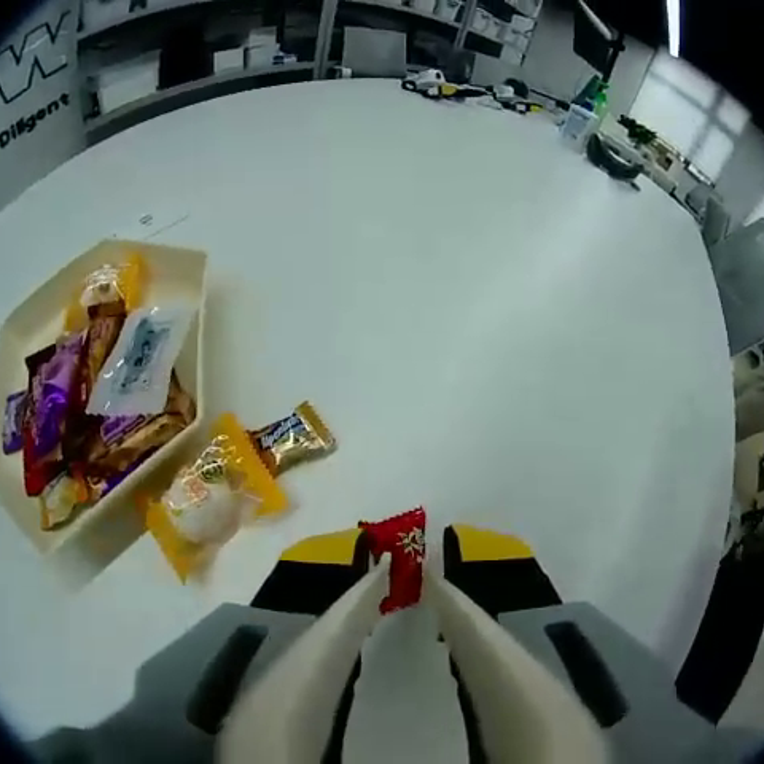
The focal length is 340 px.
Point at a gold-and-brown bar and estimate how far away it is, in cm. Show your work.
Pixel: (293, 438)
Opposite edges: (281, 418), (304, 460)
Size in the image = √((304 - 281)² + (460 - 418)²) = 48 px
Actual size ≈ 2.3 cm
Distance = focal length × actual size / size in the image = 340 × 2.3 / 48 = 16.3 cm
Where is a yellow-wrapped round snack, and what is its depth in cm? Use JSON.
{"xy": [210, 491], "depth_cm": 12.0}
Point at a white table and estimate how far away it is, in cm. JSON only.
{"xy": [491, 303], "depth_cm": 23.9}
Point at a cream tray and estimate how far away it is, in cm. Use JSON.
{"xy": [182, 263], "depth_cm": 17.1}
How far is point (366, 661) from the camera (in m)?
0.110
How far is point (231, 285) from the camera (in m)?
0.201
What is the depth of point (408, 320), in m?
0.213
